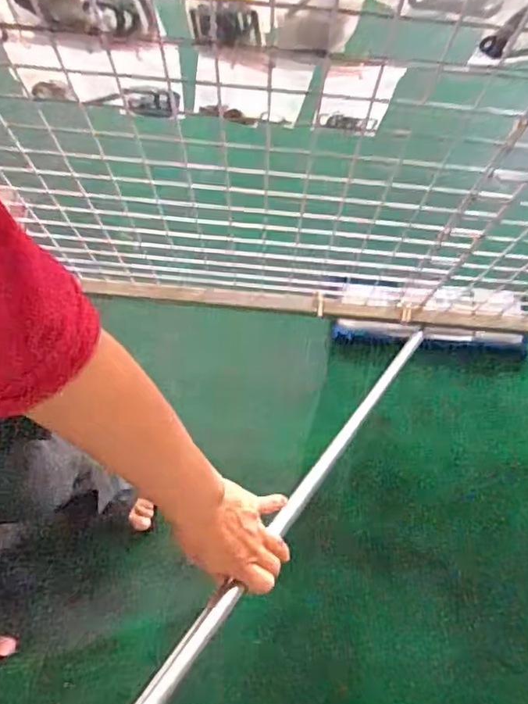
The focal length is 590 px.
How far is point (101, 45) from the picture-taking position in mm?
537

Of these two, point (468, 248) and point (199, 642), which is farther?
point (468, 248)

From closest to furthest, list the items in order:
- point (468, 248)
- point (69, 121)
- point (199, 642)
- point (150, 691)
point (150, 691) → point (199, 642) → point (69, 121) → point (468, 248)

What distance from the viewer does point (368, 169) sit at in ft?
2.262

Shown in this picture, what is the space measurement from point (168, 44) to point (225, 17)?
2.40 inches

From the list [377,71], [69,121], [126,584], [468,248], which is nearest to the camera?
[377,71]

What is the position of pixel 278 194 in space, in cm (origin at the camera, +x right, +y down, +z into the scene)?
(1.9, -20.3, 76.1)

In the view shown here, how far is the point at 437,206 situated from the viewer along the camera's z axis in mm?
744

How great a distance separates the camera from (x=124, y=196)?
2.652ft

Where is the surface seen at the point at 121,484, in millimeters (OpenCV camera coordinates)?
(-264, 246, 1086)

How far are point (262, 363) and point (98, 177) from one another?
1.724 feet

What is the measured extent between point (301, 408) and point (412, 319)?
0.280 metres

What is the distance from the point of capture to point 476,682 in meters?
1.157

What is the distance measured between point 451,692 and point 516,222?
0.936 metres

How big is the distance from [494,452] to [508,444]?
0.045 metres

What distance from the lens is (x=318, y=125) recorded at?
2.041 ft

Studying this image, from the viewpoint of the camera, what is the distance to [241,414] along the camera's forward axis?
119.8 centimetres

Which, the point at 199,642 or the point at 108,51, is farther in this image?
the point at 108,51

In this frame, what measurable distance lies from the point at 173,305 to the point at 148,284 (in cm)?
6.6

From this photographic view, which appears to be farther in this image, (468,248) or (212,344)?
(212,344)

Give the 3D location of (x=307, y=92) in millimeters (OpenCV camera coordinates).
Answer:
(42, -250, 572)

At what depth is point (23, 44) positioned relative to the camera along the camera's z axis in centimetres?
54.4

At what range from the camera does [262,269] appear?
3.319ft
